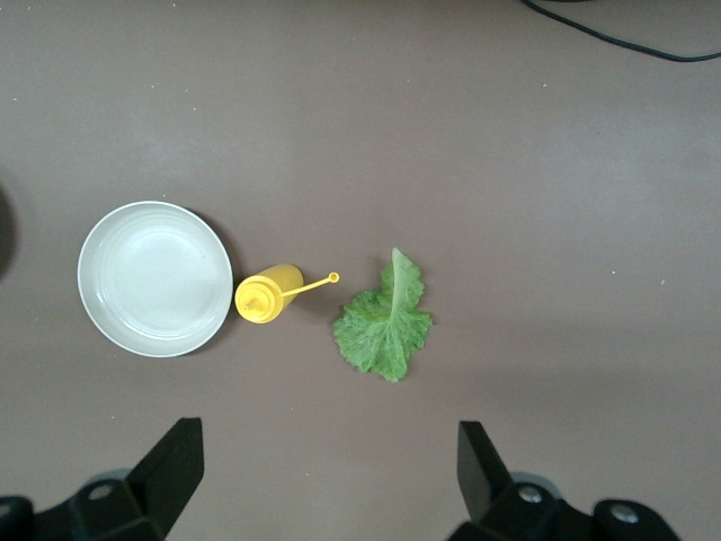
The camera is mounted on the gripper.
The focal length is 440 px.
**Question:** Robot, how far up or down in your own frame do you need to shift to line up with the yellow squeeze bottle? Reply in plain English.
**Answer:** The gripper-frame vertical offset from the gripper line to the yellow squeeze bottle comes out to 1.2 centimetres up.

**Question:** Must the jaws be moved left so they line up with the green lettuce leaf? Return a boolean.
**Answer:** False

**Question:** From the camera, how far is the yellow squeeze bottle? Reply in plain English.
**Answer:** The estimated depth of the yellow squeeze bottle from the camera is 41.3 centimetres.

**Question:** Do I correct left or right to get aligned with the yellow squeeze bottle? Reply in plain English.
**Answer:** In this image, the yellow squeeze bottle sits on the gripper's left.

**Question:** Suppose you drive the end effector forward by 50 centimetres. Would you still come up short of the green lettuce leaf? Return a boolean.
**Answer:** False

